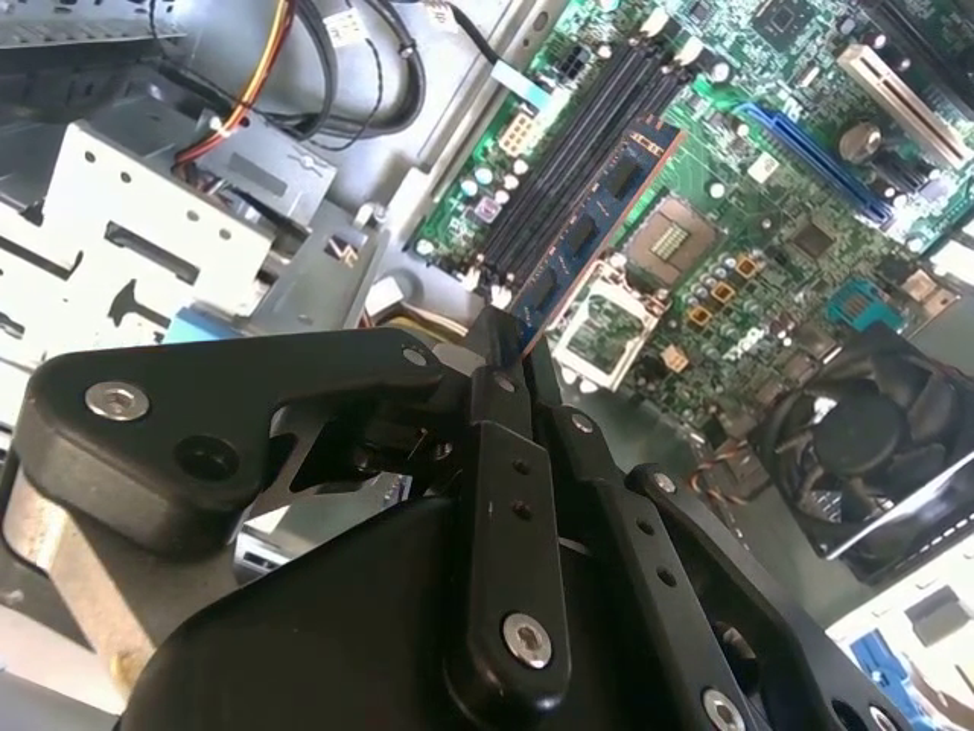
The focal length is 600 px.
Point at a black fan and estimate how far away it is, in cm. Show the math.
Position in the image: (877, 427)
Opposite edges: (820, 371), (941, 531)
Span in pixels = √((941 - 820)² + (531 - 371)²) = 201 px
Actual span ≈ 9.6 cm
Distance from the camera = focal length × actual span / span in pixels = 600 × 9.6 / 201 = 28.7 cm
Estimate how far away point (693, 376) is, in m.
0.381
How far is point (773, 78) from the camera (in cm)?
29.4
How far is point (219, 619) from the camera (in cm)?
5.8
